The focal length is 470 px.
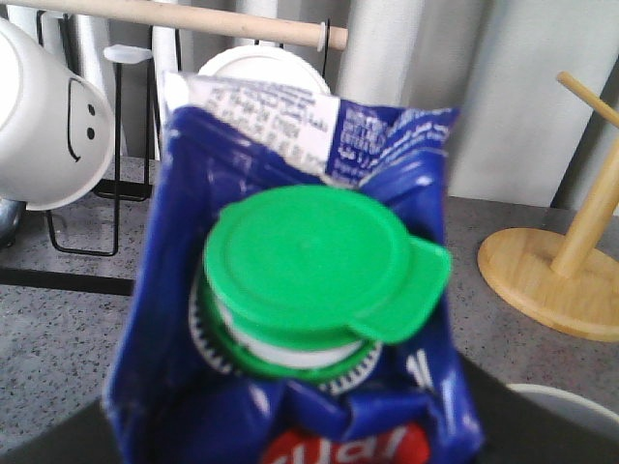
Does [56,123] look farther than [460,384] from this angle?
Yes

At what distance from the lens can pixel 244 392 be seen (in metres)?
0.068

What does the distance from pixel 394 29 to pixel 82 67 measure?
0.940 ft

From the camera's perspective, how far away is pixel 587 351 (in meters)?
0.337

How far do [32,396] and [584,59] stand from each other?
1.625 ft

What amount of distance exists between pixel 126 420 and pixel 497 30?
1.572ft

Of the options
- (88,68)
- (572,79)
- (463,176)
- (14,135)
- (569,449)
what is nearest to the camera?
(569,449)

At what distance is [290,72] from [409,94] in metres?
0.226

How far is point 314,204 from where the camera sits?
7.9cm

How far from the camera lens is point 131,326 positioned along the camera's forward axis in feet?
0.211

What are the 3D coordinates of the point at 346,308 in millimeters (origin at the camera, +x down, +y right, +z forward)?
(14, 5, 66)

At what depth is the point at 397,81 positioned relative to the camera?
442 mm

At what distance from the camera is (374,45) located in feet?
1.431

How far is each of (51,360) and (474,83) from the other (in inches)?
17.15

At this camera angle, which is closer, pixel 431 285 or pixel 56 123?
pixel 431 285

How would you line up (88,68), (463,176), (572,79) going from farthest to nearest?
1. (463,176)
2. (88,68)
3. (572,79)

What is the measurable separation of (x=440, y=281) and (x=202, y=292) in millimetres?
36

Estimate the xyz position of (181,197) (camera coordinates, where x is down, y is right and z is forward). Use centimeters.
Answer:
(-0.2, -2.1, 7.6)

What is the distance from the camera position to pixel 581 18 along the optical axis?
41.7 cm

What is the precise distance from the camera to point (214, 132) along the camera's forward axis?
0.274ft

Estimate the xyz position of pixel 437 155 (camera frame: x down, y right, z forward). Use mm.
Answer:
(-10, 22, 81)

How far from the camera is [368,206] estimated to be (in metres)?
0.078

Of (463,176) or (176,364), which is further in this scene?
(463,176)
